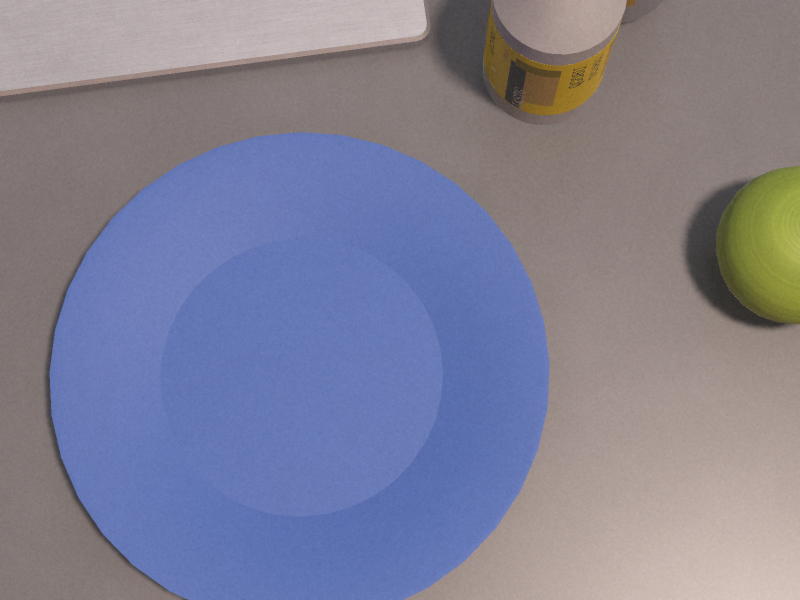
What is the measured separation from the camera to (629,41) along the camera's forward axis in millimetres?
799

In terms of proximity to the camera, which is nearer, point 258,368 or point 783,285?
point 783,285

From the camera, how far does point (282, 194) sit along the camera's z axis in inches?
30.28

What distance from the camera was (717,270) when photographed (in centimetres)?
77.0

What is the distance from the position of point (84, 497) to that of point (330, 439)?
0.123 meters

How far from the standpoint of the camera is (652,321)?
30.07 inches

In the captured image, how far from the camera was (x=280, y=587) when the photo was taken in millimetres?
720

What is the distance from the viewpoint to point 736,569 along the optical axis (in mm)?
735

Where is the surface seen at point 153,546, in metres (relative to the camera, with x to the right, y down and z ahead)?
(-0.119, 0.119, 0.723)

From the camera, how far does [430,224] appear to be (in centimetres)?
76.3

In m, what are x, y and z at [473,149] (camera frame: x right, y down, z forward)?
(0.039, -0.079, 0.786)

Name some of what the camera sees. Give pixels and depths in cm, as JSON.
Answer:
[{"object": "plate", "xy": [299, 374], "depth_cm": 75.4}]

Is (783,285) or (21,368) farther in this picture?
(21,368)

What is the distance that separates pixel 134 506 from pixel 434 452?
0.149m

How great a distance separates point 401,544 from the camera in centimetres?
72.6

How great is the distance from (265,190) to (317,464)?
0.469ft

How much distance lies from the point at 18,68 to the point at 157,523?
0.823ft

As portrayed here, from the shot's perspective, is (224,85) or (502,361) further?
(224,85)
